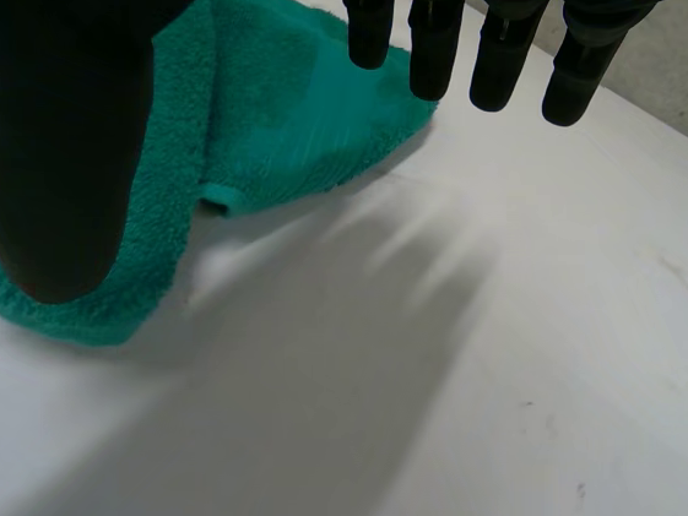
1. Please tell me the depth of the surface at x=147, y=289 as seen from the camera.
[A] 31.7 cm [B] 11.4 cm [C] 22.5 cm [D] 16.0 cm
[D] 16.0 cm
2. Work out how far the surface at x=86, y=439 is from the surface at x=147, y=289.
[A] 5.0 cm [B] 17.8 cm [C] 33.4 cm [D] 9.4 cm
[A] 5.0 cm
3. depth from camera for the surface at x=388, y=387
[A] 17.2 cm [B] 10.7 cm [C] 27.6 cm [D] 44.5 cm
[A] 17.2 cm
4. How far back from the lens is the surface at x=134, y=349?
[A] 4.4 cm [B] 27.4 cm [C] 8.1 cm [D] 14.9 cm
[D] 14.9 cm
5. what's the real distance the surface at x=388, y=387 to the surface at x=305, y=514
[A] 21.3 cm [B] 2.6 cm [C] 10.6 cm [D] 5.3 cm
[D] 5.3 cm
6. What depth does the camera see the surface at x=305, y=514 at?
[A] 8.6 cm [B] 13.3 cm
[B] 13.3 cm
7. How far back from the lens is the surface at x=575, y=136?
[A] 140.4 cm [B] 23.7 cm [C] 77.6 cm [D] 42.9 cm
[D] 42.9 cm
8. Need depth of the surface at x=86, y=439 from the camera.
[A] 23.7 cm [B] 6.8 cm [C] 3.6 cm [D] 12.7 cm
[D] 12.7 cm
